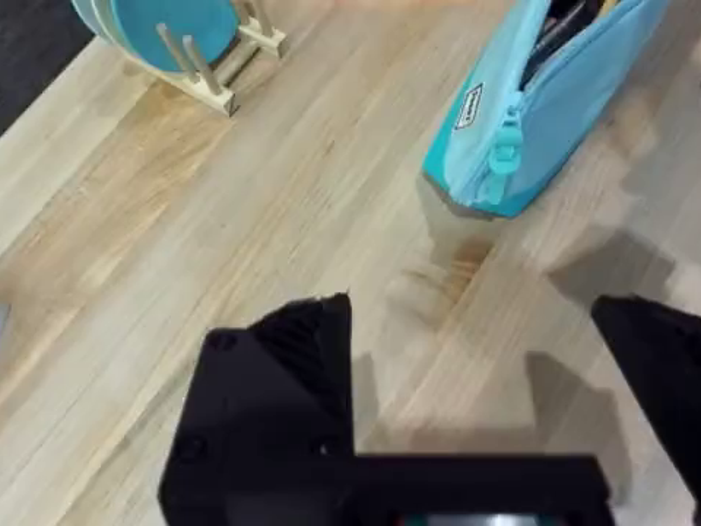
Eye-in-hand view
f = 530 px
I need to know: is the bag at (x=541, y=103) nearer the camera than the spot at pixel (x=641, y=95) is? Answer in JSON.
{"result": true}
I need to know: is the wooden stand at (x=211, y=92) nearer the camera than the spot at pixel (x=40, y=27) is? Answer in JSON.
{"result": true}
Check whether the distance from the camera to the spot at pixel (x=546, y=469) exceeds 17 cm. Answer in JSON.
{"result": false}
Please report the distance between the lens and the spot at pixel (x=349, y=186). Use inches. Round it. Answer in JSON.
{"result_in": 16}
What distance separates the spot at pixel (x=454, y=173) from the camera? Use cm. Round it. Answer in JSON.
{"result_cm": 34}
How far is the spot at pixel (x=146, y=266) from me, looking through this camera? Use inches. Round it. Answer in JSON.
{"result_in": 16}
